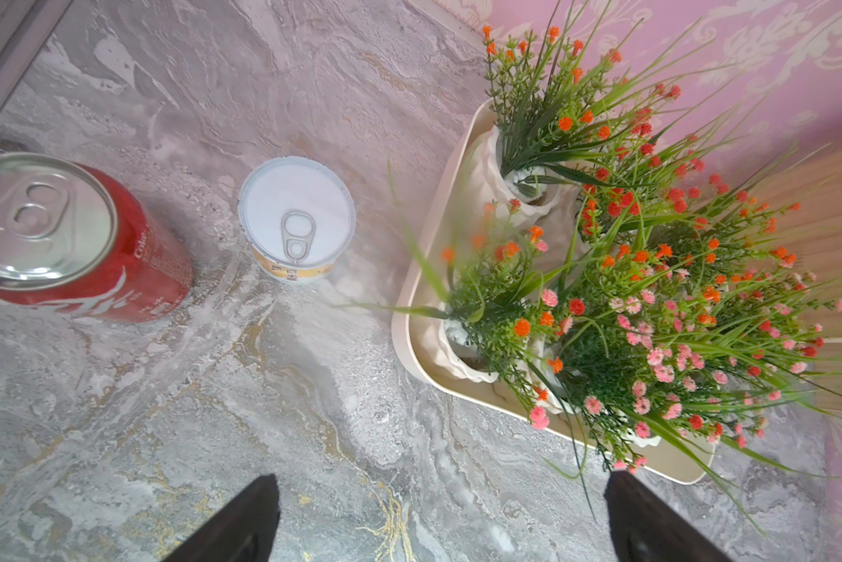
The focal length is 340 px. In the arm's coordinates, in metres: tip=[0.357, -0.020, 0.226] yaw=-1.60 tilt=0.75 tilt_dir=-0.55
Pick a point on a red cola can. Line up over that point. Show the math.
Red cola can: at (70, 246)
Spot straight below the gripper: (339, 402)
Offset right in the image ≈ -0.129 m
Offset up in the image ≈ 0.078 m
Image right, in the arm's axes = (cos(yaw), sin(yaw)) = (cos(-1.60), sin(-1.60)) = (-0.029, -1.000)
Image up, in the arm's axes = (-sin(yaw), cos(yaw)) = (1.000, -0.029)
Move = offset right × image right + offset up × image up = -0.129 × (-0.029, -1.000) + 0.078 × (1.000, -0.029) = (0.082, 0.127) m
Goal = tip + move = (0.357, -0.020) + (0.082, 0.127) = (0.439, 0.107) m
Distance to move = √(0.082² + 0.127²) = 0.151 m
Already lined up (within 0.02 m)? 0.151 ≥ 0.02, so no
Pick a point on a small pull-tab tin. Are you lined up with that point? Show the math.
Small pull-tab tin: at (298, 219)
Spot straight below the gripper: (339, 402)
Offset right in the image ≈ -0.041 m
Offset up in the image ≈ 0.122 m
Image right, in the arm's axes = (cos(yaw), sin(yaw)) = (cos(-1.60), sin(-1.60)) = (-0.029, -1.000)
Image up, in the arm's axes = (-sin(yaw), cos(yaw)) = (1.000, -0.029)
Move = offset right × image right + offset up × image up = -0.041 × (-0.029, -1.000) + 0.122 × (1.000, -0.029) = (0.123, 0.037) m
Goal = tip + move = (0.357, -0.020) + (0.123, 0.037) = (0.480, 0.017) m
Distance to move = √(0.123² + 0.037²) = 0.128 m
Lined up (within 0.02 m)? 0.128 ≥ 0.02, so no
